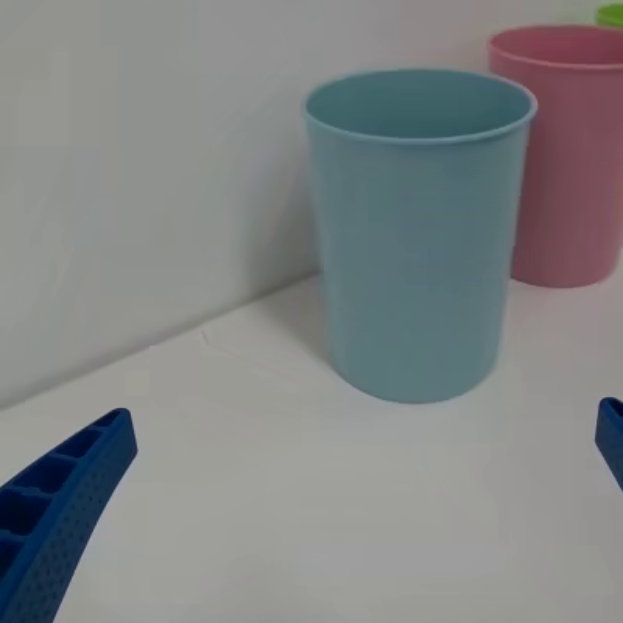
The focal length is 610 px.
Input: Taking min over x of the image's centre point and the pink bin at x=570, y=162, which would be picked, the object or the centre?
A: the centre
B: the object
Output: A
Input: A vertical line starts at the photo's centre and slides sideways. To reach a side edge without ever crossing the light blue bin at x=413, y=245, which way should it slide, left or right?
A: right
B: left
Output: B
